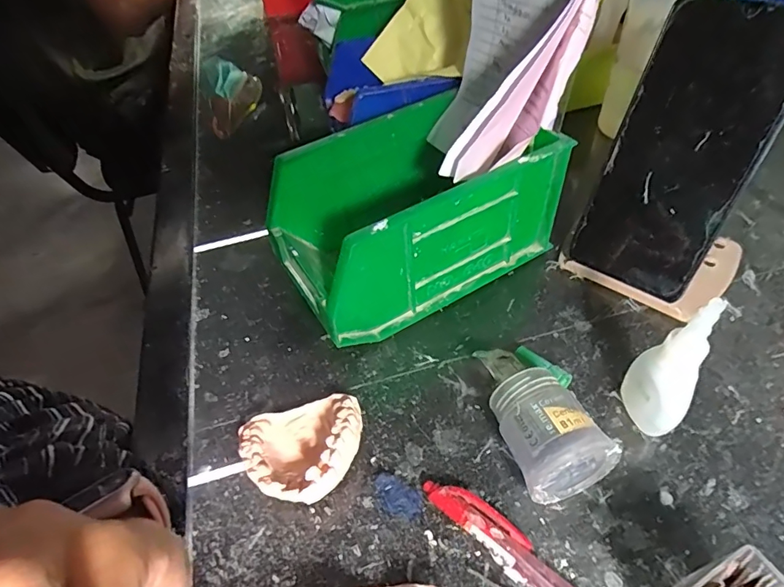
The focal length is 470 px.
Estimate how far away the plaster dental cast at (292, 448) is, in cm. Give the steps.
Edge pixels: (238, 447), (359, 447)
Real span ≈ 6.2 cm
Apparent span = 359 - 238 = 121 px
Depth = focal length × real span / apparent span = 470 × 6.2 / 121 = 24.1 cm
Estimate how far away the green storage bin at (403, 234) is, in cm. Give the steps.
Edge pixels: (295, 286), (573, 139)
Real span ≈ 20.6 cm
Apparent span = √((573 - 295)² + (286 - 139)²) = 314 px
Depth = focal length × real span / apparent span = 470 × 20.6 / 314 = 30.8 cm
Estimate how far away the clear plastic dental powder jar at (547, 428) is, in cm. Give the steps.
Edge pixels: (524, 368), (584, 489)
Real span ≈ 6.6 cm
Apparent span = √((584 - 524)² + (489 - 368)²) = 135 px
Depth = focal length × real span / apparent span = 470 × 6.6 / 135 = 23.0 cm
